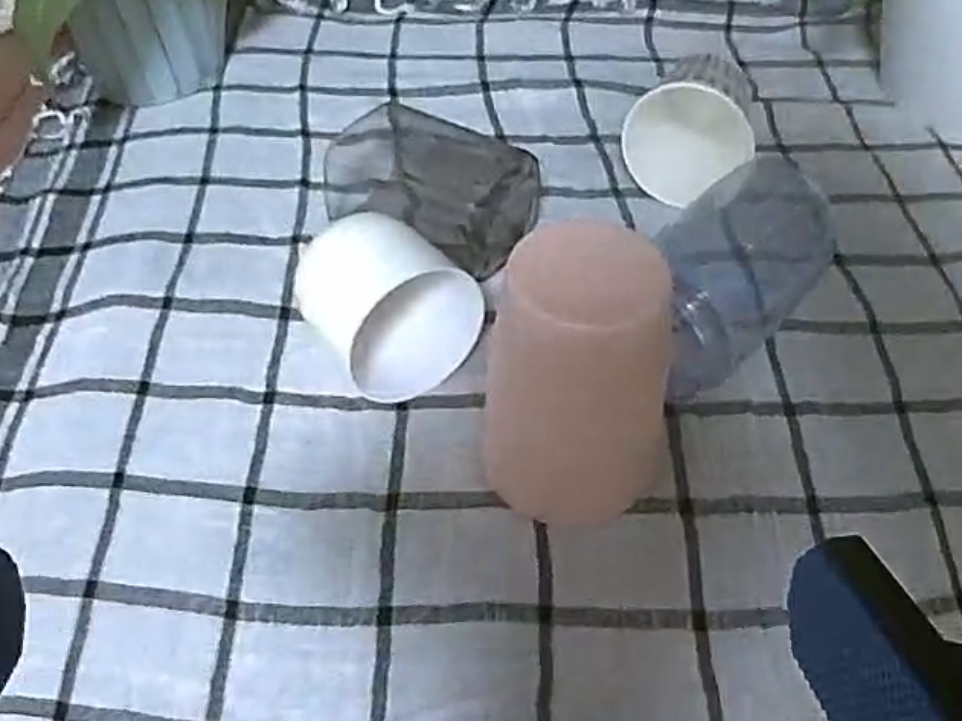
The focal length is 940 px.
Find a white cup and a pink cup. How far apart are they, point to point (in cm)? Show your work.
White cup: at (395, 307), depth: about 39.6 cm
Pink cup: at (581, 334), depth: about 30.0 cm
Offset across the image: about 6.1 cm
Depth offset = 39.6 - 30.0 = 9.6 cm
Distance = sqrt(offset across the image^2 + depth offset^2) = sqrt(6.1^2 + 9.6^2) = 11.4 cm
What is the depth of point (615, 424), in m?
0.327
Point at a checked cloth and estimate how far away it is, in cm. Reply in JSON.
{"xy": [319, 698], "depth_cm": 31.0}
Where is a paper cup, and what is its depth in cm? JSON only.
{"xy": [691, 128], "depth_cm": 47.7}
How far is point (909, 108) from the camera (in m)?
0.566
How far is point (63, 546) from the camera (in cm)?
35.9
